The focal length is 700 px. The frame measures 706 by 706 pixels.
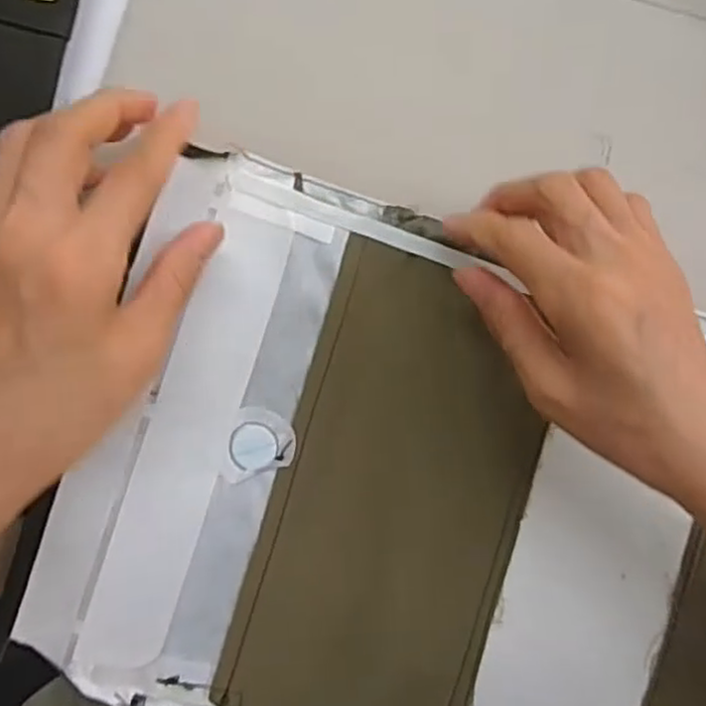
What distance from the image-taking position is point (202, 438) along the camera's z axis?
314mm

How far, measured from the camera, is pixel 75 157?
0.823ft

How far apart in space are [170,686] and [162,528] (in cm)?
7.1

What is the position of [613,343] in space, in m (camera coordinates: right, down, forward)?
(0.090, -0.004, 0.237)

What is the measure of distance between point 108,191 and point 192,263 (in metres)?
0.046

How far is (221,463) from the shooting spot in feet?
1.037

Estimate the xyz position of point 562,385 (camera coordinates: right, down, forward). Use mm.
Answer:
(78, 12, 256)

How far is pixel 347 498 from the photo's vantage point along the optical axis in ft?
1.053

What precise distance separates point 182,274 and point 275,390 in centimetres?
7.1

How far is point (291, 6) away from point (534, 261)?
0.178 m

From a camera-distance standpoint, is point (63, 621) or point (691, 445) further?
point (63, 621)

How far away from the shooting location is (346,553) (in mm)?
321

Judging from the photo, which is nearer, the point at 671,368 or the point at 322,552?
the point at 671,368

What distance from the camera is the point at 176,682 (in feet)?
1.028

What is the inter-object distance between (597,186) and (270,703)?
26.6 centimetres

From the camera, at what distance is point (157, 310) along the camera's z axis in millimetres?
266

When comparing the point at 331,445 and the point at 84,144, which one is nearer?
the point at 84,144

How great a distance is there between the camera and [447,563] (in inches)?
12.93

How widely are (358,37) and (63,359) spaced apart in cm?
21.0

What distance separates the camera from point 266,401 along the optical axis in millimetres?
318

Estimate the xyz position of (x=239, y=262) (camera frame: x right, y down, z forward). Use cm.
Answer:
(-5.0, -4.0, 31.2)
